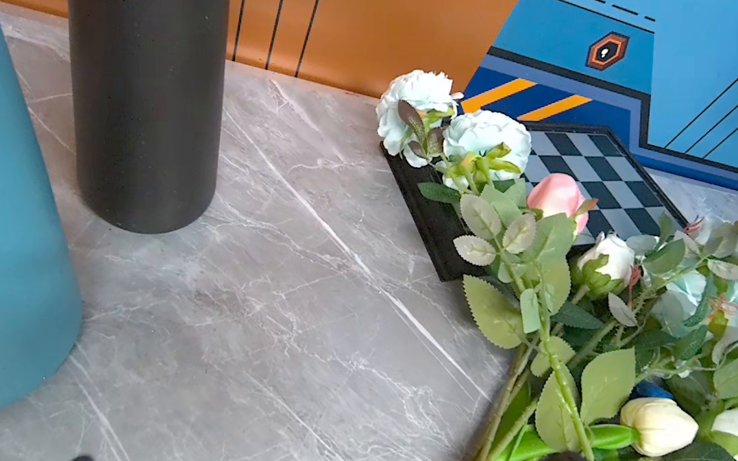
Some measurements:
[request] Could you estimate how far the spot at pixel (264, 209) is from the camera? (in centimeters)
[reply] About 38 cm.
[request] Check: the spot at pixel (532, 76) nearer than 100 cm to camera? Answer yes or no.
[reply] Yes.
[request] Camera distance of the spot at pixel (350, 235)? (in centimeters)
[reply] Depth: 40 cm.
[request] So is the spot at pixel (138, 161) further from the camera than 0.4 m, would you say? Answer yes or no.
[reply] No.
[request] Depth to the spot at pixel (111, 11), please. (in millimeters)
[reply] About 207 mm.
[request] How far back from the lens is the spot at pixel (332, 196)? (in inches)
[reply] About 16 in from the camera.
